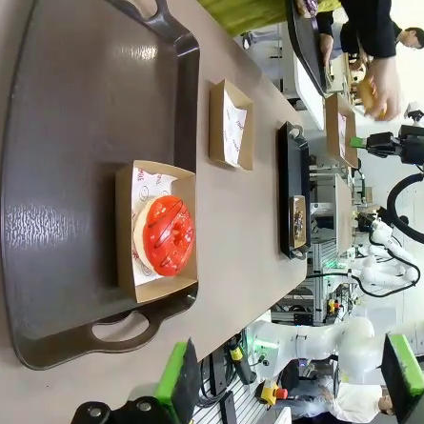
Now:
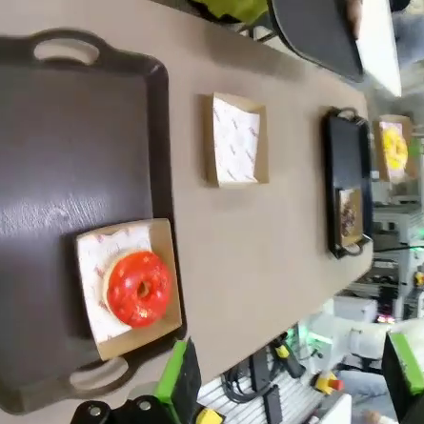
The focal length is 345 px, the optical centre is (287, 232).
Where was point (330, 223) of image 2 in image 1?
[282, 226]
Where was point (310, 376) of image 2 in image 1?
[256, 385]
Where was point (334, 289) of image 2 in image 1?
[284, 291]
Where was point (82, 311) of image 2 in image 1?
[114, 254]
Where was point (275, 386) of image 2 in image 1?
[230, 392]
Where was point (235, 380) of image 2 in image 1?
[200, 380]
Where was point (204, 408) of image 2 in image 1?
hidden
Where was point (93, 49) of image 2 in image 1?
[153, 6]
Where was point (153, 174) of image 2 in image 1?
[178, 135]
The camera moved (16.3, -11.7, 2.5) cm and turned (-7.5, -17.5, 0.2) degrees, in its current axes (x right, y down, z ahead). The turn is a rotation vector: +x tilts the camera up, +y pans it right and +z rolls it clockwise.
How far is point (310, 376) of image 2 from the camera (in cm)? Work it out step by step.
In image 1: (256, 385)
Lens distortion: too large to triangulate
Estimated depth: about 112.2 cm
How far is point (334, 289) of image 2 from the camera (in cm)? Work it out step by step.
In image 1: (284, 291)
Lens distortion: small
Corrected for the turn = (284, 291) rotated by (7.5, 17.5, -0.2) degrees = (392, 246)
Shift in x = 392 - 334 = 58 px
Pixels from centre = 392 - 287 = 105 px
Depth = (focal length * move right - pixels from centre * move ahead) / shift = (345 * 16.3 - 105 * 2.5) / 58 = (5623.5 - 262.5) / 58 = 5361 / 58 = 92.4 cm
